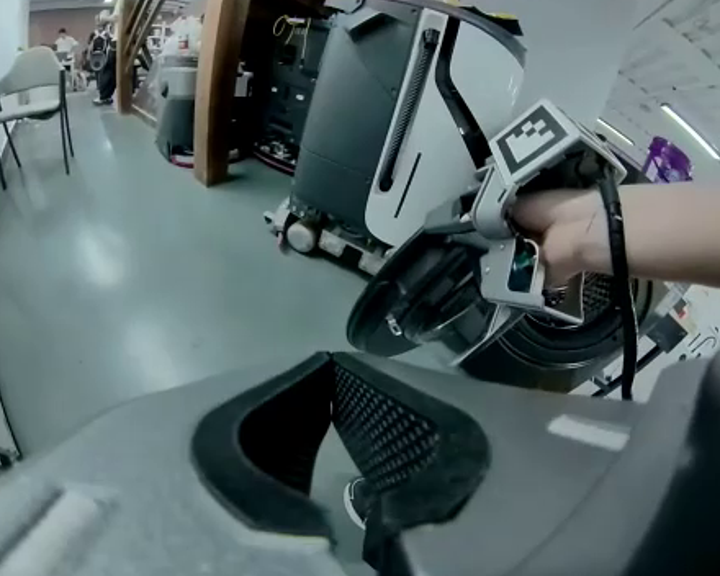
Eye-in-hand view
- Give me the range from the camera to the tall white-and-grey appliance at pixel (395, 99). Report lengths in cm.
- About 60.8 centimeters.
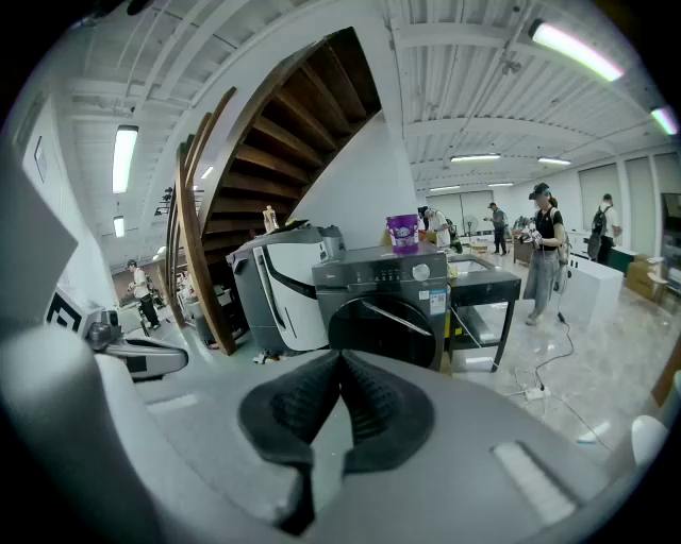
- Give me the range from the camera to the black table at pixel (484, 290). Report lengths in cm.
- About 83.5 centimeters.
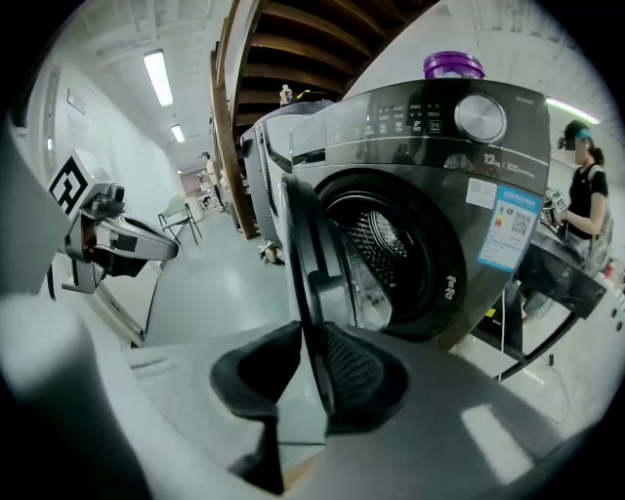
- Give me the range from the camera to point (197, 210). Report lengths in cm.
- About 335.5 centimeters.
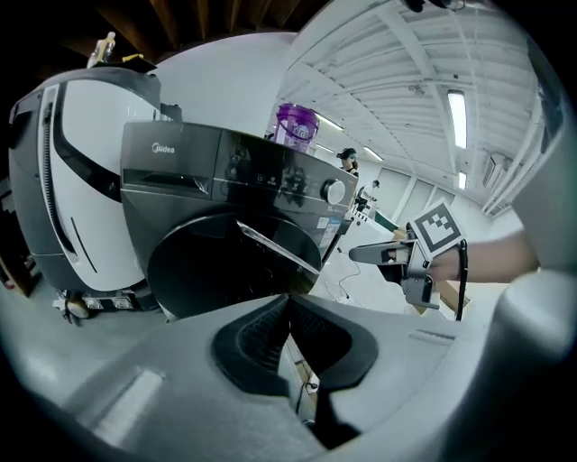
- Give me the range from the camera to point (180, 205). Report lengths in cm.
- About 22.4 centimeters.
